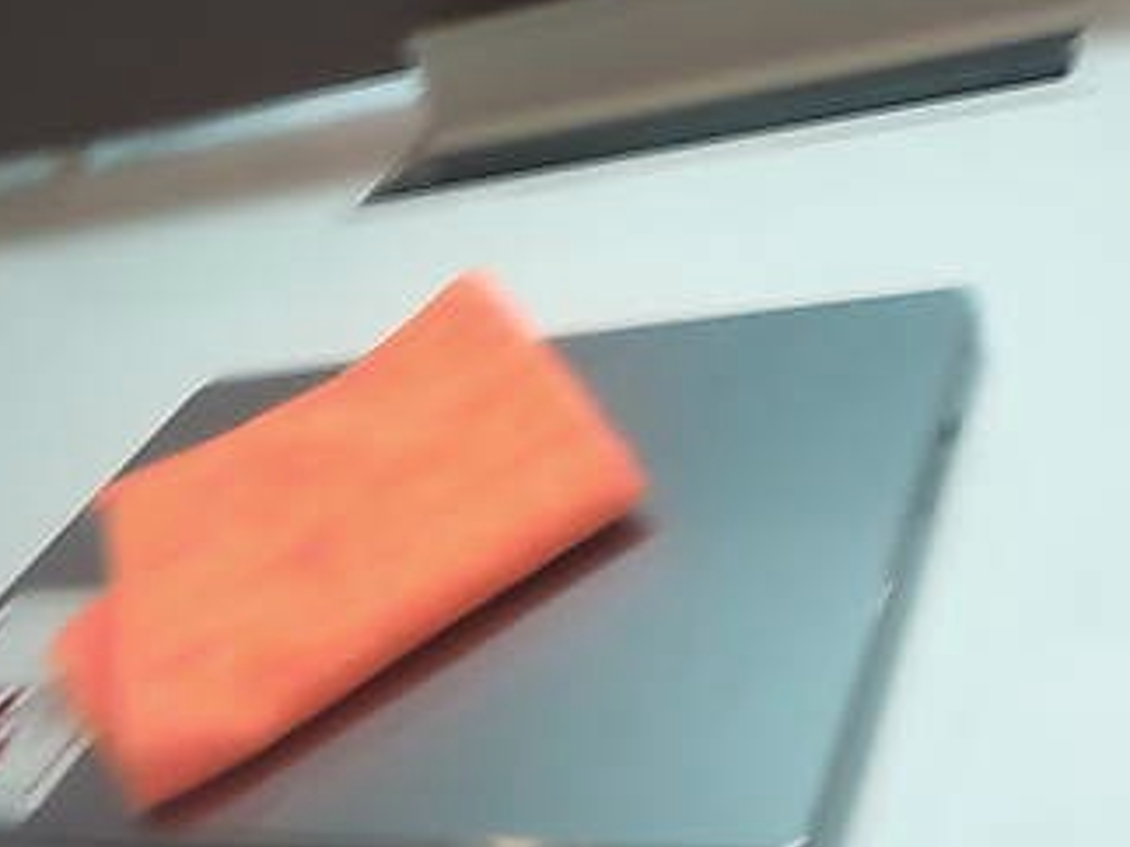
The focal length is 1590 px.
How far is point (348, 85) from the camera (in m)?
0.96
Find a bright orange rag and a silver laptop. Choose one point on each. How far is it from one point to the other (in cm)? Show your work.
Bright orange rag: at (288, 554), depth ≈ 48.2 cm
Silver laptop: at (645, 722), depth ≈ 38.7 cm
Offset in the image plane ≈ 11.1 cm
Depth offset = 48.2 − 38.7 = 9.5 cm
Straight-line distance = √(offset in the image plane² + depth offset²) = √(11.1² + 9.5²) = 14.6 cm
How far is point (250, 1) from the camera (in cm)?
94.8
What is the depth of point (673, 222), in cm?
68.6
